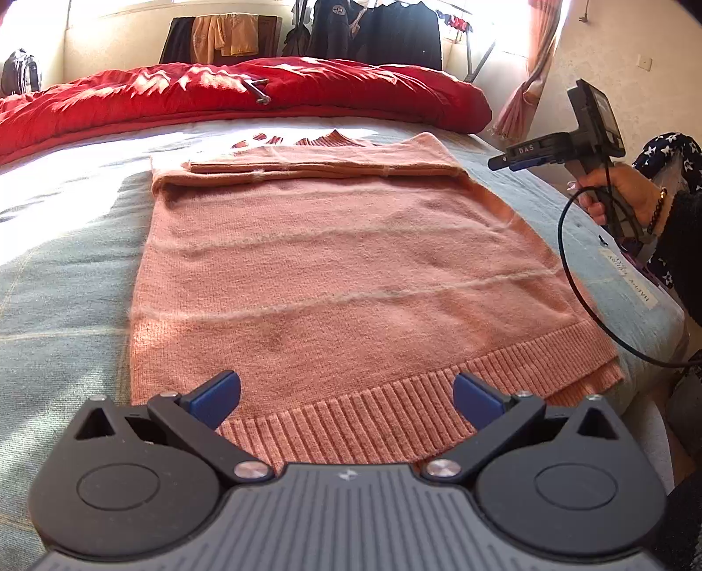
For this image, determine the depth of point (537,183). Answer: About 70.2 cm
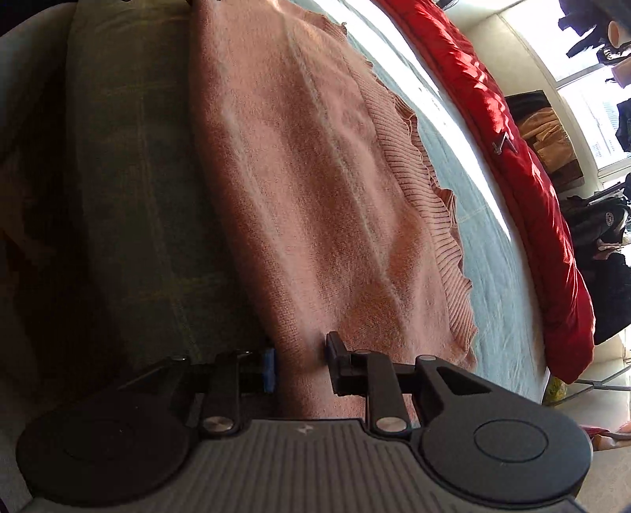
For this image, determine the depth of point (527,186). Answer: About 61.4 cm
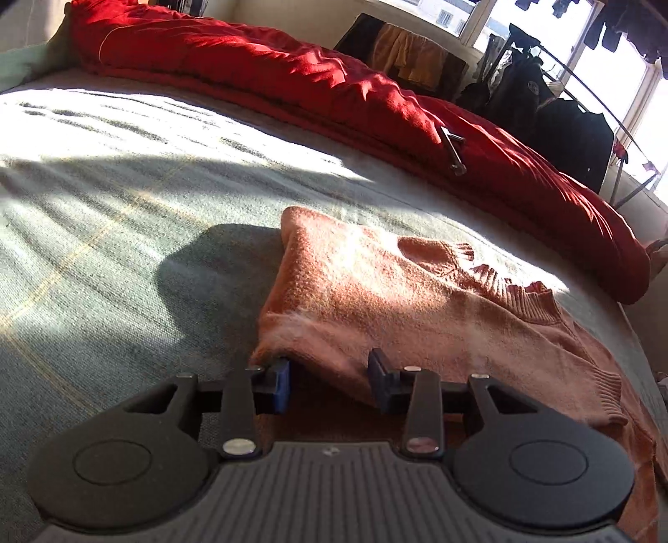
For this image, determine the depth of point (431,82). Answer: About 124.2 cm
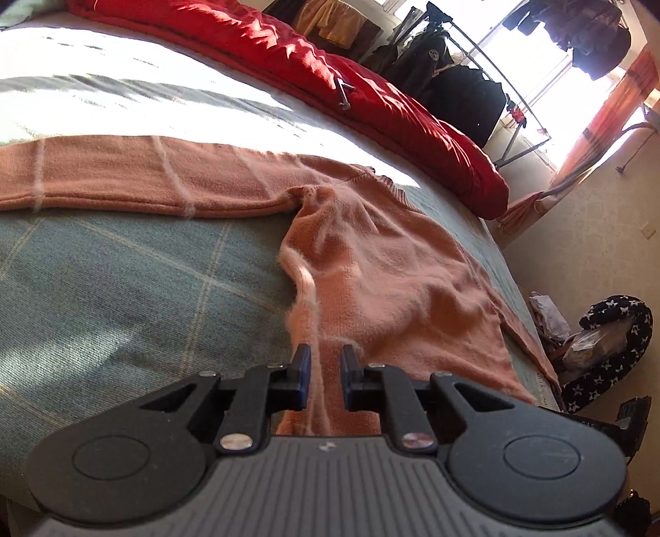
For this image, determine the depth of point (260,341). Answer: About 23.3 cm
